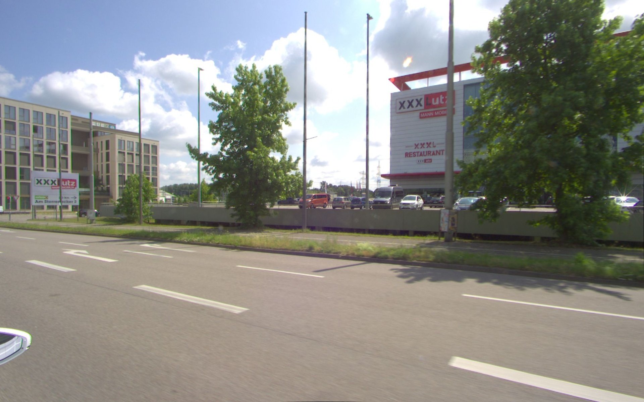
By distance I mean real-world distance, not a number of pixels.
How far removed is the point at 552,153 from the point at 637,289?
16.7ft

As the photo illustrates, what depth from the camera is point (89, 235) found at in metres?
18.2

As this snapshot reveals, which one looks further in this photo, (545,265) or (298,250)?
(298,250)

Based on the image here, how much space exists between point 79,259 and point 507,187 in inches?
600

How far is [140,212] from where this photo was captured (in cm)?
2659

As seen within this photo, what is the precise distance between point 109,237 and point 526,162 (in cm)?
1919

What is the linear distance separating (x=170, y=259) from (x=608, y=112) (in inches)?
586

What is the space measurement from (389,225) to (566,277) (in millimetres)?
14086

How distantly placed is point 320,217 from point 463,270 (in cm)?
1622

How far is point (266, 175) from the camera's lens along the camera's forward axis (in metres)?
19.6

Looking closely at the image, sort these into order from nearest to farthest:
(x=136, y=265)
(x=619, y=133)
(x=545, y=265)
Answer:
(x=545, y=265)
(x=136, y=265)
(x=619, y=133)

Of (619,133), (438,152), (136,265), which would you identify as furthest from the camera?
(438,152)

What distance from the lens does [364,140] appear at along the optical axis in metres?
22.9

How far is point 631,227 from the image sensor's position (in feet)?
50.3

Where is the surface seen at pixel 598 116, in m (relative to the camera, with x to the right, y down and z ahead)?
(9.26, -2.92, 11.06)

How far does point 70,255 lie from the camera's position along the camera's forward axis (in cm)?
1076

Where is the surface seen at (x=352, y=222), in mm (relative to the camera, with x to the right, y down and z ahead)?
(2069, 1001, 22817)

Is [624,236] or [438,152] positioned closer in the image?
[624,236]

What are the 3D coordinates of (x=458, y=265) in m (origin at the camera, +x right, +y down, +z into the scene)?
(3.57, 1.47, 8.65)

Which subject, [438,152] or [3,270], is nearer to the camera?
[3,270]

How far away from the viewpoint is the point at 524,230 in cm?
1754

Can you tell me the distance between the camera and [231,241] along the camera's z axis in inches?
536

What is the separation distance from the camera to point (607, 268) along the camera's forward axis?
7.32m
